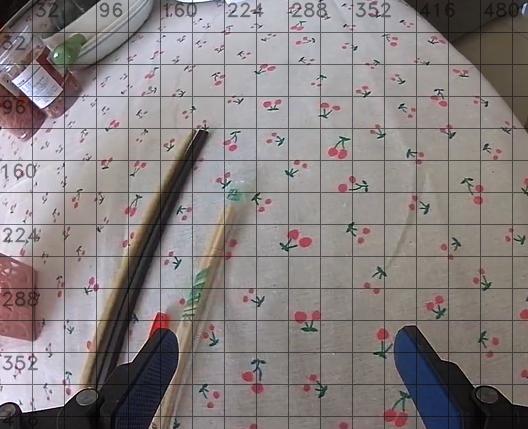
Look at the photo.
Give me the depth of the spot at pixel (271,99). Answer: 230 mm
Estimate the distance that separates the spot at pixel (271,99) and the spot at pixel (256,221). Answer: 100 mm
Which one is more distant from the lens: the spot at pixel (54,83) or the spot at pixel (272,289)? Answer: the spot at pixel (54,83)
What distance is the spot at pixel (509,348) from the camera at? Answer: 115 mm
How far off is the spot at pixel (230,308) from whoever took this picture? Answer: 171 mm
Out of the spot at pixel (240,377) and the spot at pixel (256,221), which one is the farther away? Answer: the spot at pixel (256,221)
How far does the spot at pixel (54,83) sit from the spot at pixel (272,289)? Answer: 337 mm
